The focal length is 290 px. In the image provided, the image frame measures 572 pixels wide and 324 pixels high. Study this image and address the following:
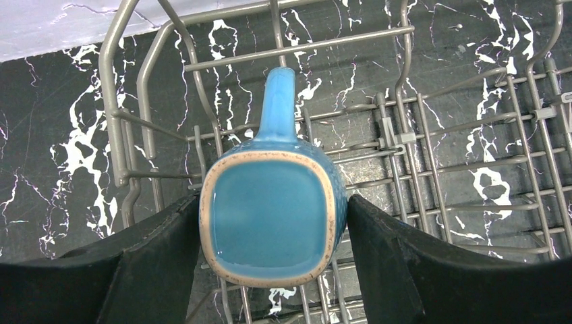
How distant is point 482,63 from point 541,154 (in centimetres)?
8.2

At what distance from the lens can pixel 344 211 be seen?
0.13 meters

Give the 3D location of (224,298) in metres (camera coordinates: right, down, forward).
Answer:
(-0.039, 0.093, 0.202)

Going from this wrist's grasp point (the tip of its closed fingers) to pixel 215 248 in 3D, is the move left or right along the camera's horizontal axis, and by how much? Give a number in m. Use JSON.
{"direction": "left", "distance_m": 0.022}

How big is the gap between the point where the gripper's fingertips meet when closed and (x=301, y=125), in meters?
0.10

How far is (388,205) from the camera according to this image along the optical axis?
0.22m

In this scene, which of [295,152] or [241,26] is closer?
[295,152]

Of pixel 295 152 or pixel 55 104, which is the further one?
pixel 55 104

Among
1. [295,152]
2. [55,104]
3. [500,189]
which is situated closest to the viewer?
[295,152]

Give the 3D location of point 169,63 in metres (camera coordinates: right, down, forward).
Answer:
(-0.092, -0.084, 0.240)

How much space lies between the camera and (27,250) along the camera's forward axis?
236 millimetres

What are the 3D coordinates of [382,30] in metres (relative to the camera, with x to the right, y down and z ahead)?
(0.084, -0.111, 0.238)

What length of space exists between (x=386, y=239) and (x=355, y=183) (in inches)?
5.25

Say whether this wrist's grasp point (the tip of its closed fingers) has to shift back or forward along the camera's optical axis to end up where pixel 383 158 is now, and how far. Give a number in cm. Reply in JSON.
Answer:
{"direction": "forward", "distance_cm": 7.6}

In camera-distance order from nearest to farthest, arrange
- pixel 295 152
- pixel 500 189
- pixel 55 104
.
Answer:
pixel 295 152 → pixel 500 189 → pixel 55 104

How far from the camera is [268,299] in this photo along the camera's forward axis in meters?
0.22

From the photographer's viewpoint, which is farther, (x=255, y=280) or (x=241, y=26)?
(x=241, y=26)

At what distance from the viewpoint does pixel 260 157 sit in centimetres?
10.8

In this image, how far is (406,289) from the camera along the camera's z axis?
0.262 feet

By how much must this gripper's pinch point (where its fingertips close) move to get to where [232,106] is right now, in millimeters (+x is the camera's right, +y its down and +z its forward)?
(-37, -65, 86)

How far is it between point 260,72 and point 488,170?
194 millimetres

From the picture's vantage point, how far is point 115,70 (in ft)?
0.79

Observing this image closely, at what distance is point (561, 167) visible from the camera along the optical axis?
0.22 m

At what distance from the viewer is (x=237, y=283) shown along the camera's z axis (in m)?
0.11

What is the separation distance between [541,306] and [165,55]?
0.26 meters

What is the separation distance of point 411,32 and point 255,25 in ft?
0.41

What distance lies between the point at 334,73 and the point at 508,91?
0.14 meters
